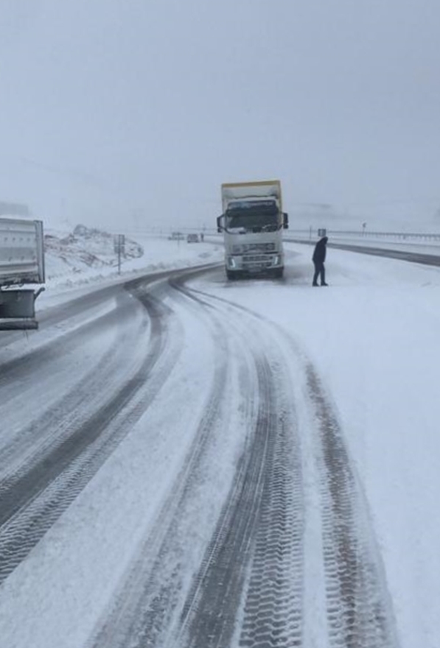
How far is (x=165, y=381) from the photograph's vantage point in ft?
27.7

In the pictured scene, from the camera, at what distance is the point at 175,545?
410 cm

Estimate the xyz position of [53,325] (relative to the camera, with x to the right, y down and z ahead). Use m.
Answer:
(-3.41, 0.02, 13.92)

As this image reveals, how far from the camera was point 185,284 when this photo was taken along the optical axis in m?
24.5

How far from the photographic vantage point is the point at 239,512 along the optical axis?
15.0 ft

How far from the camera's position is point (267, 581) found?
12.2ft

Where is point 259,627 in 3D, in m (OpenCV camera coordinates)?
(0.19, 1.47, 3.30)

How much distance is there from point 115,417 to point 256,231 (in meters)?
18.6

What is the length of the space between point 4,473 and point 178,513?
1.63m

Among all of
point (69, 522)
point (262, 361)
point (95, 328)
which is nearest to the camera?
point (69, 522)

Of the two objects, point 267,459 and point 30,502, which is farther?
point 267,459

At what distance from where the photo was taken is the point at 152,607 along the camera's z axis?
3.46m

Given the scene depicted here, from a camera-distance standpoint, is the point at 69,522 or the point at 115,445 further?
the point at 115,445

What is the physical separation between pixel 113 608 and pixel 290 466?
2278mm

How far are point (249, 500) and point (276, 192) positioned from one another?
2148cm

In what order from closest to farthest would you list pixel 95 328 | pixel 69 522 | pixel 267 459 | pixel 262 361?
pixel 69 522
pixel 267 459
pixel 262 361
pixel 95 328

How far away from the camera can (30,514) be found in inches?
179

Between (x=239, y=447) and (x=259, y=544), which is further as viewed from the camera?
(x=239, y=447)

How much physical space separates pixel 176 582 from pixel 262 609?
1.70 feet

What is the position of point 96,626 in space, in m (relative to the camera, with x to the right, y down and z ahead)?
(-0.60, 1.47, 3.30)

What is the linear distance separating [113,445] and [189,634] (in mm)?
2821

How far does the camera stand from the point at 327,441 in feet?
19.6

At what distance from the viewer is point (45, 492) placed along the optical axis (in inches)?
193
